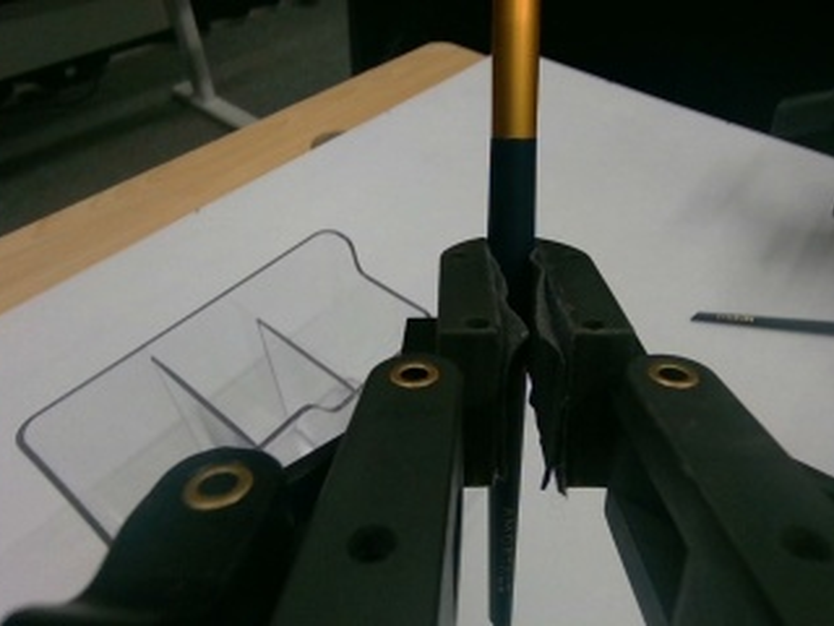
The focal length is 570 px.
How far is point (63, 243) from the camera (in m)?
0.39
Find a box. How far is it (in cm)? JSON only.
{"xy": [225, 379], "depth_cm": 22.4}
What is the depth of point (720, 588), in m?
0.05
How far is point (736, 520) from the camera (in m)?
0.05
